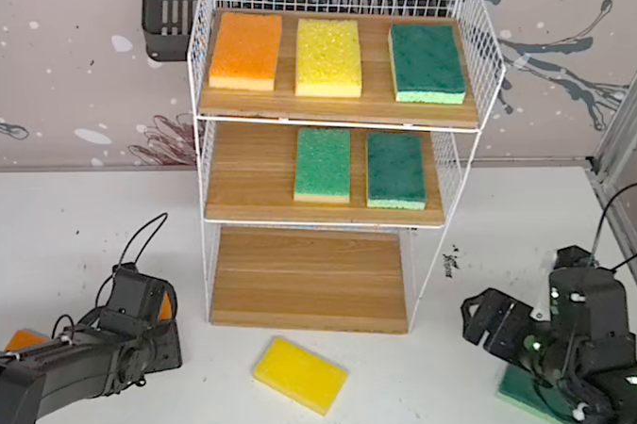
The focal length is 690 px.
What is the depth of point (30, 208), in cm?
117.8
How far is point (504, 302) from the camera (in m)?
0.764
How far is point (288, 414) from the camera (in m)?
0.937
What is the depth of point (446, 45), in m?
0.757
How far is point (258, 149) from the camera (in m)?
0.921
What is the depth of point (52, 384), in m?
0.581
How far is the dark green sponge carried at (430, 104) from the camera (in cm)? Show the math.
Edge pixels: (395, 102), (464, 105)
Real size ≈ 7.1 cm
Size in pixels = √((464 − 395)² + (105 − 102)²) = 69 px
Distance = focal length × real size ÷ size in pixels = 690 × 7.1 ÷ 69 = 71.0 cm
